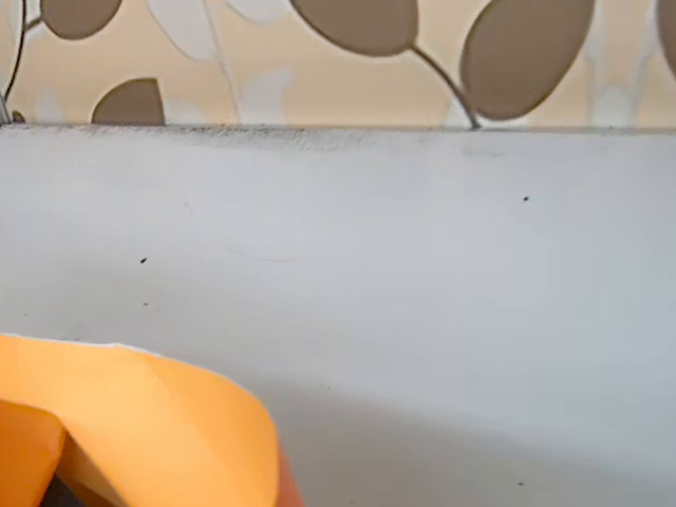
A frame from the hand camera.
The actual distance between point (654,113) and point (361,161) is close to 17 cm.
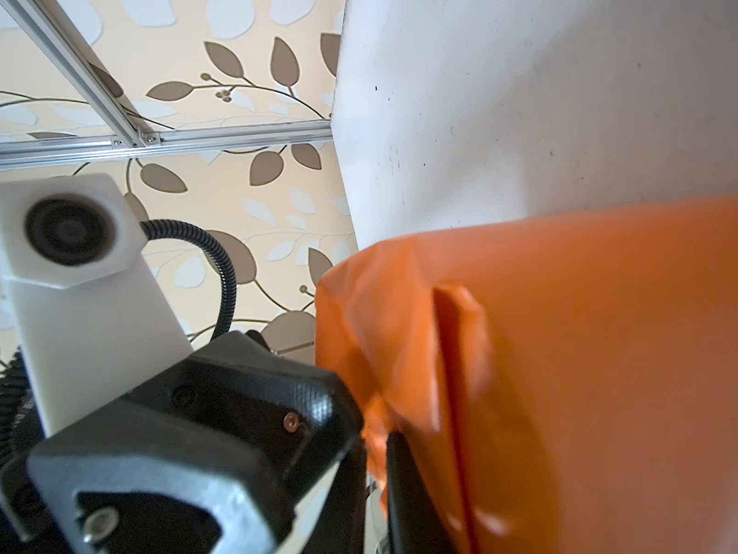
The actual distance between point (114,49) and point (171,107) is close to 13 cm.
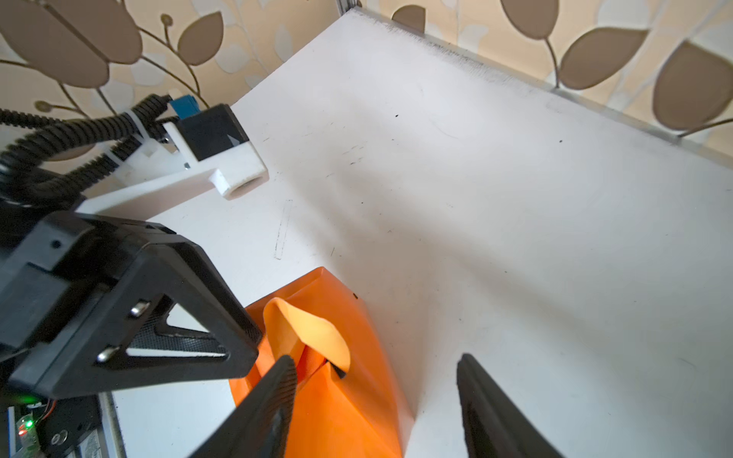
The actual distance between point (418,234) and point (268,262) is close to 21 cm.
